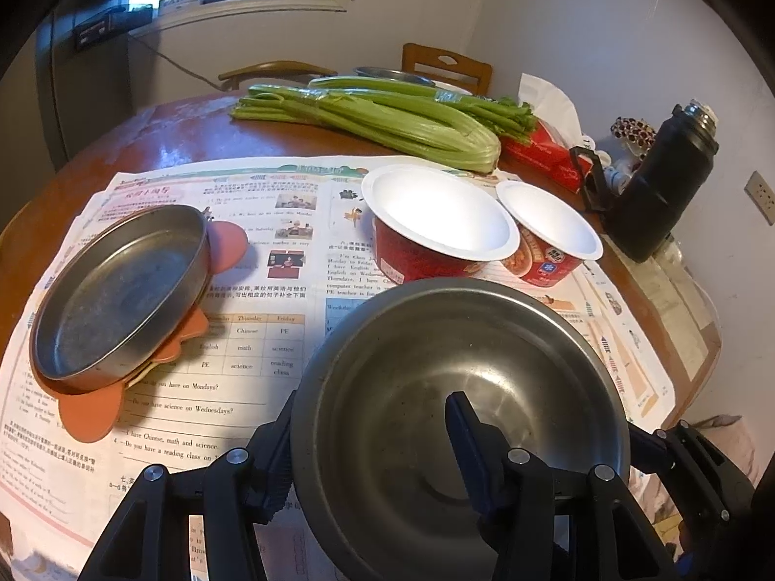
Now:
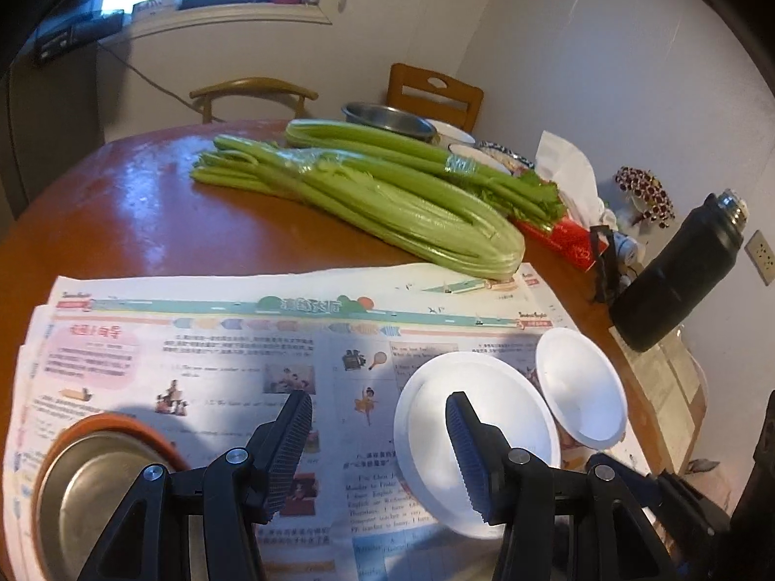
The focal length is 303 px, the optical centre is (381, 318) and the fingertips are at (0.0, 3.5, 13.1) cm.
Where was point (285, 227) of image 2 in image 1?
[305, 139]
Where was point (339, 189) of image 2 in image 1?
[346, 107]
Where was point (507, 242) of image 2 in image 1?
[482, 138]
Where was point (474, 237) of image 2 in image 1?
[455, 135]
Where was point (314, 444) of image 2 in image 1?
[307, 235]
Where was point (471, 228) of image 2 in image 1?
[452, 129]
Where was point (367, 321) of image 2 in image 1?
[362, 178]
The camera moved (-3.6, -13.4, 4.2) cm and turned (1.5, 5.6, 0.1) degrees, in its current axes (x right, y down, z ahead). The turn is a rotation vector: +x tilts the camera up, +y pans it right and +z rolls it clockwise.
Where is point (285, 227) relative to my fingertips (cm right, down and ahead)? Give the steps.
Same point in image 1: (305, 139)
Lens distortion: too large to triangulate
Depth ≈ 28.3 cm
Right of the camera ≈ -9.6 cm
Down from the camera ≈ -9.2 cm
Offset = (right, down, depth) - fingertips = (-9.6, -9.2, 28.3) - (0.0, 3.5, 13.1) = (-9.6, -12.7, 15.2) cm
Between the fingers? no
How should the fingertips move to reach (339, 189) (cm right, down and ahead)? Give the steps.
Same point in image 1: (346, 107)
Lens distortion: too large to triangulate
Depth ≈ 27.3 cm
Right of the camera ≈ -4.1 cm
Down from the camera ≈ -12.6 cm
Offset = (right, down, depth) - fingertips = (-4.1, -12.6, 27.3) - (0.0, 3.5, 13.1) = (-4.1, -16.1, 14.2) cm
Between the fingers? no
